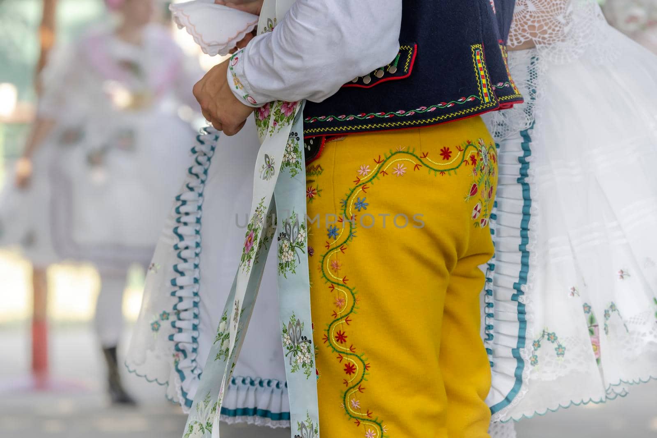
The depth of the embroidered shirt cuff at (242, 82) is 1.54 m.
The distance between the lens and the teal ruffled trim at (190, 261) is 1.91 m.
The depth of pixel (375, 213) is 1.53 m.
The distance between the camera and pixel (184, 214) comes out to 1.93 m.
The depth offset of pixel (214, 232) relative to pixel (425, 3) is 0.39 m.
